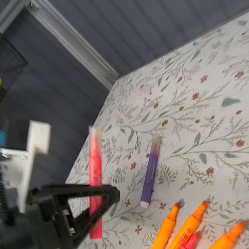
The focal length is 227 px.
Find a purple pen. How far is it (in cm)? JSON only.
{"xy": [149, 172], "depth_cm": 40.2}
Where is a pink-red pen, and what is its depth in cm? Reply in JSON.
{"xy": [95, 171], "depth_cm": 26.6}
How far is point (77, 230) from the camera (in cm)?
23.7
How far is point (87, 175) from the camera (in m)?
0.605
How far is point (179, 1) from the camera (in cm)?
53.3
